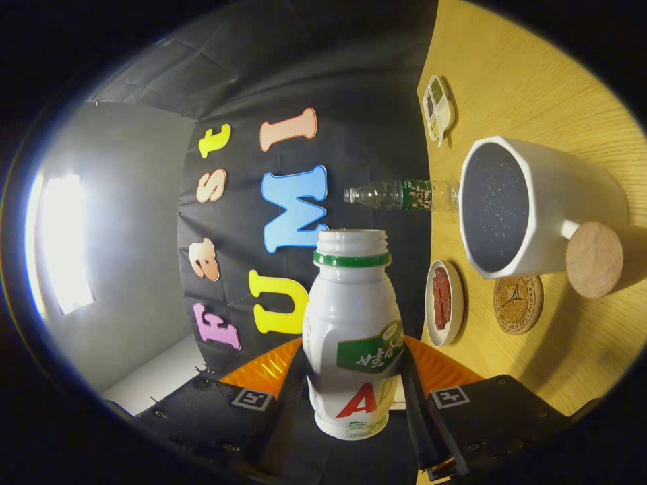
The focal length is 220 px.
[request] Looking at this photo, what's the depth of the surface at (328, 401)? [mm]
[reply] 99
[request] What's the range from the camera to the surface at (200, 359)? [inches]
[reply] 55.5
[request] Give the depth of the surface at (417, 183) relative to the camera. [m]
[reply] 0.337
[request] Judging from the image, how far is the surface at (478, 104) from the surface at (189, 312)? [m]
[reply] 1.671
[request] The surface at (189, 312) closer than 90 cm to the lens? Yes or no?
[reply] No.
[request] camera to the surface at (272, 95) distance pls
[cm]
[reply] 82.8
